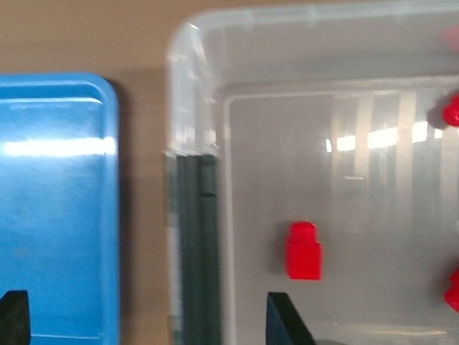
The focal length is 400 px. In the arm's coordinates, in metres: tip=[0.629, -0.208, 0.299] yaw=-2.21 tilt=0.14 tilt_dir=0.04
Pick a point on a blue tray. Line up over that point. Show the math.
Blue tray: at (8, 157)
Going straight down, the gripper lands at: (175, 252)
Error right in the picture ≈ -0.213 m
Error up in the picture ≈ 0.079 m
Picture right, in the arm's axes = (cos(yaw), sin(yaw)) = (cos(-2.21), sin(-2.21)) = (-0.597, -0.803)
Picture up, in the arm's axes = (-sin(yaw), cos(yaw)) = (0.803, -0.597)
Move = error right × picture right + error up × picture up = -0.213 × (-0.597, -0.803) + 0.079 × (0.803, -0.597) = (0.191, 0.124) m
Goal = tip + move = (0.629, -0.208) + (0.191, 0.124) = (0.820, -0.084) m
Length of the move = √(0.191² + 0.124²) = 0.228 m
Lined up to begin with (within 0.02 m)? 0.228 ≥ 0.02, so no
